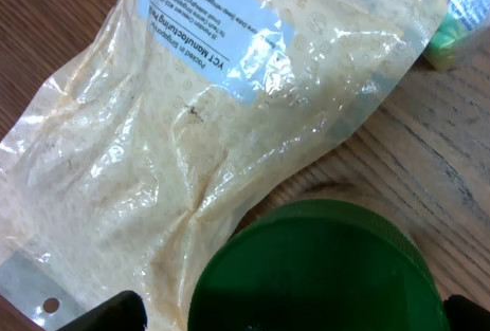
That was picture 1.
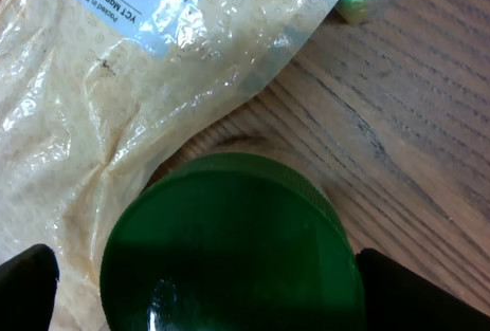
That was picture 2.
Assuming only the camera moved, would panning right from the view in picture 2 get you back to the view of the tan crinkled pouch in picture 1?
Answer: no
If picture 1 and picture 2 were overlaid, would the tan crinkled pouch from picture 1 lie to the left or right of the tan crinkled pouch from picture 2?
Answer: right
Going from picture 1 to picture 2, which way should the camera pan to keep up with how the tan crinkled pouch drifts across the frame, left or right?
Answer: left
